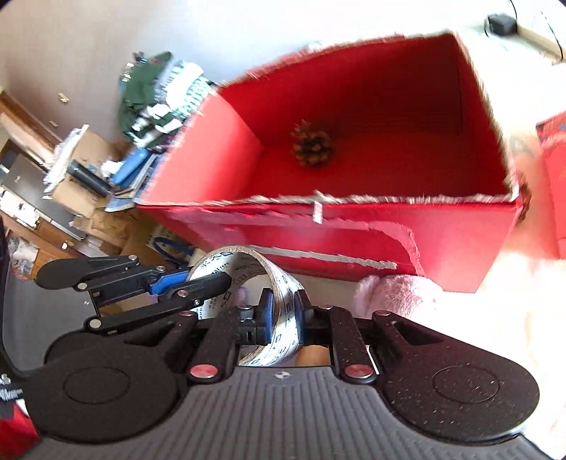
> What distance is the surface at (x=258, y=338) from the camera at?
8.8 cm
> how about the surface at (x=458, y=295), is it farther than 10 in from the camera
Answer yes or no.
no
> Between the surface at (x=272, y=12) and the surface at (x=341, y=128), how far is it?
47.2 cm
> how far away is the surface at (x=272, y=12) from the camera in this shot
50.0 cm
